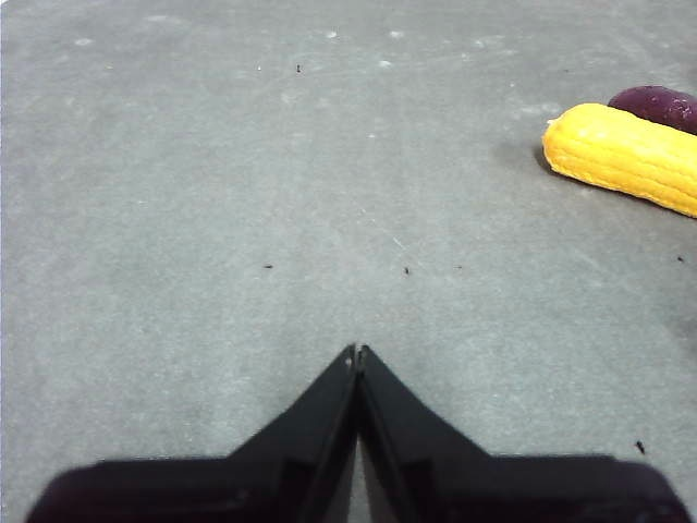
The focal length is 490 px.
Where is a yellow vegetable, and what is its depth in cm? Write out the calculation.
Position in the image: (599, 144)
Endpoints: (615, 189), (638, 118)
Apparent span = sqrt((638 - 615)**2 + (189 - 118)**2) = 75 px
Actual span ~ 4.3 cm
Depth = focal length * actual span / apparent span = 490 * 4.3 / 75 = 28.1 cm
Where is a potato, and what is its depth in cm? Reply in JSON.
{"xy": [657, 104], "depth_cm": 31.8}
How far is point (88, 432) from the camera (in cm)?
19.0
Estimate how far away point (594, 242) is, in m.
0.273
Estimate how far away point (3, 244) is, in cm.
26.6
